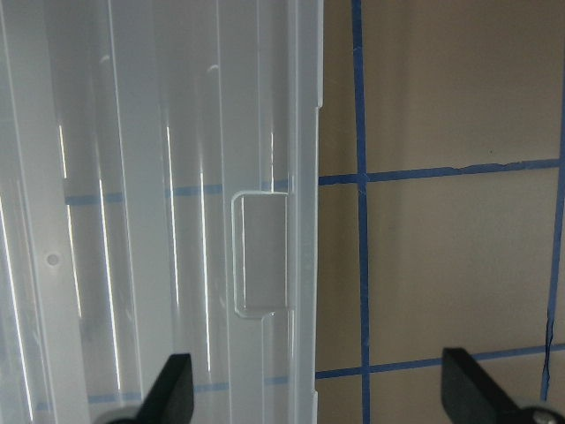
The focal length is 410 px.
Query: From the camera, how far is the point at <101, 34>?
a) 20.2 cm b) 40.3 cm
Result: b
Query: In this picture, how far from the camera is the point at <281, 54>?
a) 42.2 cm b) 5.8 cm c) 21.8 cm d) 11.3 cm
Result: a
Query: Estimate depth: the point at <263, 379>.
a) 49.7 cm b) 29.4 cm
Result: a
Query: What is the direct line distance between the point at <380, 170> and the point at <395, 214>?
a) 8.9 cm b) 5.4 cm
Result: b
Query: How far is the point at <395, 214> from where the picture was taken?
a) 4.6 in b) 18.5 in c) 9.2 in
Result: b
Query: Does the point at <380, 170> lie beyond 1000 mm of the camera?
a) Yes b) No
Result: b
